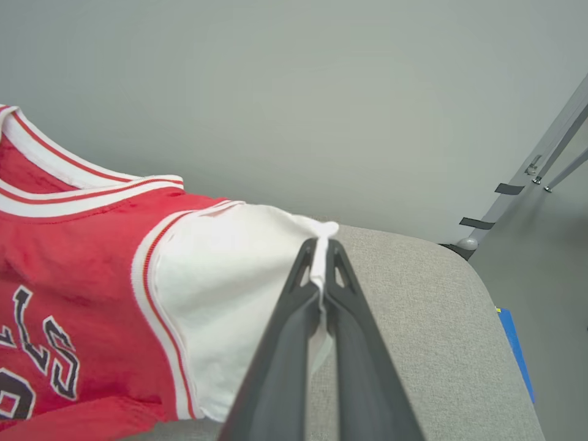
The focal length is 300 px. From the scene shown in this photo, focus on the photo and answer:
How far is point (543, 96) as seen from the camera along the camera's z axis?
39.8 cm

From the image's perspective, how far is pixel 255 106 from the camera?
0.500 m

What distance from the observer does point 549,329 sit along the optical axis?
2.614ft

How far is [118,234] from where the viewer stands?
16.8 centimetres

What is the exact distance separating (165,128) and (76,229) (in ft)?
1.432

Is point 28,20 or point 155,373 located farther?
point 28,20

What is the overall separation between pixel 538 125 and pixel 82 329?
593 millimetres

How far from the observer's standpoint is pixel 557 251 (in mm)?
1029

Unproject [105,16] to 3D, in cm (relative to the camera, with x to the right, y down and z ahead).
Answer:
(-28.0, -30.4, 44.8)

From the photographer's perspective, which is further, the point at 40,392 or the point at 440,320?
the point at 440,320

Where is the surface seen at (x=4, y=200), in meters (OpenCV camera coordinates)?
(-0.189, -0.013, 0.199)

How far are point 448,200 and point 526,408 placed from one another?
363 millimetres

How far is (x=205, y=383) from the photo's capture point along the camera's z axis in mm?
154

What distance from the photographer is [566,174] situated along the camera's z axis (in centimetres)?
127.4

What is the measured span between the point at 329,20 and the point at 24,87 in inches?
22.71

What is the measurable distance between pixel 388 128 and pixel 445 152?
0.355 feet

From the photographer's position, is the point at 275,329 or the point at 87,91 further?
the point at 87,91

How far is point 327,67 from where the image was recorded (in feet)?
1.429

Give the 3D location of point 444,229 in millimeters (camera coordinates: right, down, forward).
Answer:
(313, 20, 610)

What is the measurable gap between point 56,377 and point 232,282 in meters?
0.173

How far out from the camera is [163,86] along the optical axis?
1.671ft

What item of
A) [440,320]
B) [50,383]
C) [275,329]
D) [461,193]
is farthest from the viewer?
[461,193]

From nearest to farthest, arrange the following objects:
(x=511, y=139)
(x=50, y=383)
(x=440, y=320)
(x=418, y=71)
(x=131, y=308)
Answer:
1. (x=131, y=308)
2. (x=50, y=383)
3. (x=440, y=320)
4. (x=418, y=71)
5. (x=511, y=139)
